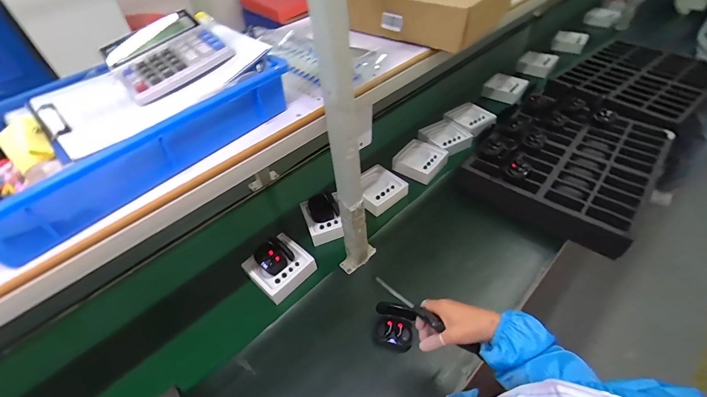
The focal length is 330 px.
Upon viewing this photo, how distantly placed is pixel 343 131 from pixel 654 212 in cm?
85.1

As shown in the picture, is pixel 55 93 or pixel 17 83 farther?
pixel 17 83

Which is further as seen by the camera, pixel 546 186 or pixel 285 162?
pixel 285 162

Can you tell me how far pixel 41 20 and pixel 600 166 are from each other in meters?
2.469

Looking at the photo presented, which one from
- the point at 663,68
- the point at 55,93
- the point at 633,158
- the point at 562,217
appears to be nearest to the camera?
the point at 55,93

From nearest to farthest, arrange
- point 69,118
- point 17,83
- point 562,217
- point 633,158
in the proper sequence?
point 69,118 → point 562,217 → point 633,158 → point 17,83

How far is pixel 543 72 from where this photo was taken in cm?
139.9

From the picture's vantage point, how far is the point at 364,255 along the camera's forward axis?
84.5cm

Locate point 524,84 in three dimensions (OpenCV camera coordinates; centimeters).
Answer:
(66.3, -44.3, 128.0)

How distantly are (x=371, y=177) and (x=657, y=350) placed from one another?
1.032 meters

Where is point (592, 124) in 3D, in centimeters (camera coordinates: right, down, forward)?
(74.6, -23.1, 103.0)

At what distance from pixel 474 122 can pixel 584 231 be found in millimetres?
521

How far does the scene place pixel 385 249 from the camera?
91.9 cm

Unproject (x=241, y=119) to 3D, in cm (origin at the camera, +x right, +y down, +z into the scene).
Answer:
(-16.5, -11.6, 48.6)

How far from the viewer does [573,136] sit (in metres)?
1.008

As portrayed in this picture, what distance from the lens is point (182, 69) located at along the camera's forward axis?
18.67 inches

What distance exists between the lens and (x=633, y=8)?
5.145ft

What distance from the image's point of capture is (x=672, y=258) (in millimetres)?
844

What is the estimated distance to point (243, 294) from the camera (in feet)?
4.332

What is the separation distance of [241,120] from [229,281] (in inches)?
38.90

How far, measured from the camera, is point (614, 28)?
4.349ft

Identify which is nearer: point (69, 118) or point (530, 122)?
point (69, 118)

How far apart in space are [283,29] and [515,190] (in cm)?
71.3
